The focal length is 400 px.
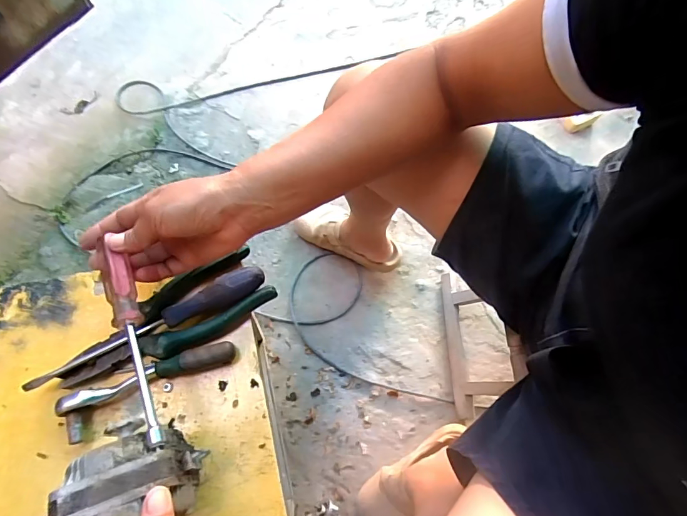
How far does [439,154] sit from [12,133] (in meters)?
1.088

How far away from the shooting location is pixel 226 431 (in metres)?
0.362

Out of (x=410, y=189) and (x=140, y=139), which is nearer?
(x=410, y=189)

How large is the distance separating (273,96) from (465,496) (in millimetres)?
939

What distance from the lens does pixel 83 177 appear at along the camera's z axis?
0.956m

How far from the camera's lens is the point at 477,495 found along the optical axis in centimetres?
37.5

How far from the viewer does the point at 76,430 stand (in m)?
0.335

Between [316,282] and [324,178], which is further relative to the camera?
[316,282]

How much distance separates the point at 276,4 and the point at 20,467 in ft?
4.032

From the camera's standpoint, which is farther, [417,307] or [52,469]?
[417,307]

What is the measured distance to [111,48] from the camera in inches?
41.98

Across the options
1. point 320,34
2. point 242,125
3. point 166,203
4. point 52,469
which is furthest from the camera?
point 320,34

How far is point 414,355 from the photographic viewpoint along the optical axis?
2.675 ft

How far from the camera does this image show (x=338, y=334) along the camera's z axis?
831mm

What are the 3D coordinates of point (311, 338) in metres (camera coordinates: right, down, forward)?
(-0.065, 0.166, 0.828)

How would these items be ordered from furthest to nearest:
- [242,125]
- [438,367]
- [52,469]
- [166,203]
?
[242,125], [438,367], [52,469], [166,203]

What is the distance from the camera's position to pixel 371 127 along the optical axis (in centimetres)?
32.9

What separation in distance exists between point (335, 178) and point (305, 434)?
22.94 inches

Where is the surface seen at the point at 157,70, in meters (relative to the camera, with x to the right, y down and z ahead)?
(-0.493, -0.498, 1.062)

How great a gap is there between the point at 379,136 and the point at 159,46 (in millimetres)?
1029

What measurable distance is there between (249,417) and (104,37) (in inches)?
45.55

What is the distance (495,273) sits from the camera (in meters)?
0.442

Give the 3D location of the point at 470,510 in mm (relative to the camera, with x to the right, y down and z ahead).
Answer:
(114, 227, 360)
